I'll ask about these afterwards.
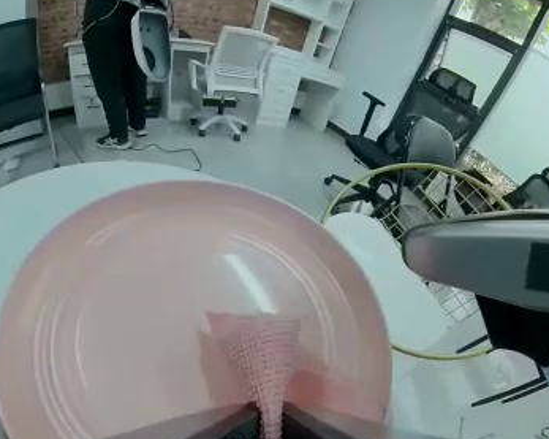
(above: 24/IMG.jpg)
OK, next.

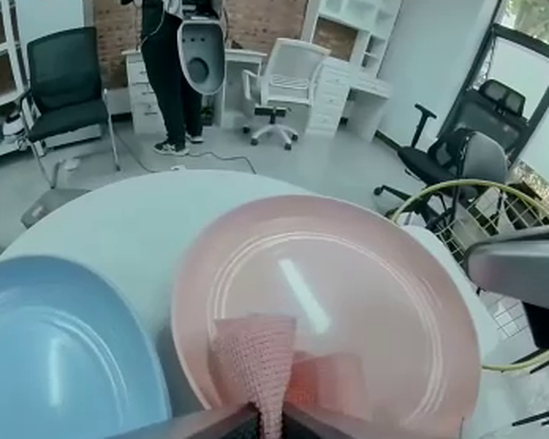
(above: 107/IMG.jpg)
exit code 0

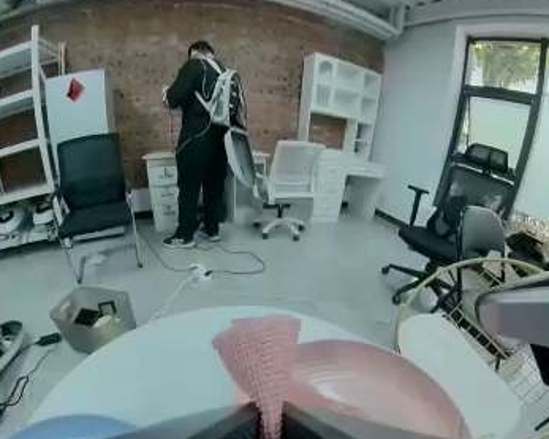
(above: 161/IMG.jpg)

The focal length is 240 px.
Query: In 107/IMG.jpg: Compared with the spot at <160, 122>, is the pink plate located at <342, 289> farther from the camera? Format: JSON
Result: {"result": false}
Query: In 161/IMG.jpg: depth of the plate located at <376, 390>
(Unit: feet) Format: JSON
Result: {"result_ft": 0.7}
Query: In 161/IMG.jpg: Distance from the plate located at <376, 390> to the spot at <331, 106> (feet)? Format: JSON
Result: {"result_ft": 9.8}
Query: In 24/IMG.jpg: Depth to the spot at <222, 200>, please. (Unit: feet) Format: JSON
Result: {"result_ft": 0.7}
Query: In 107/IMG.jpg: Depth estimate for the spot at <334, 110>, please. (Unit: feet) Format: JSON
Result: {"result_ft": 8.1}
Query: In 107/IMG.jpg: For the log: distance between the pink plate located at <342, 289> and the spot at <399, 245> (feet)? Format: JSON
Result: {"result_ft": 0.3}
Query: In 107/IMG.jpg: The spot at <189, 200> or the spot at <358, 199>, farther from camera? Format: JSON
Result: {"result": "spot at <358, 199>"}
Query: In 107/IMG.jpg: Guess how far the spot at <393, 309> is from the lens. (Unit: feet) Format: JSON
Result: {"result_ft": 0.7}
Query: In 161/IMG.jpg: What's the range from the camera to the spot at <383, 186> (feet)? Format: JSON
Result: {"result_ft": 10.4}
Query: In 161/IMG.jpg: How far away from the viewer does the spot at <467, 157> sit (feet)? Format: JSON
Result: {"result_ft": 5.2}
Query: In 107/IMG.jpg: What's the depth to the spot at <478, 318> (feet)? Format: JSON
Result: {"result_ft": 1.5}
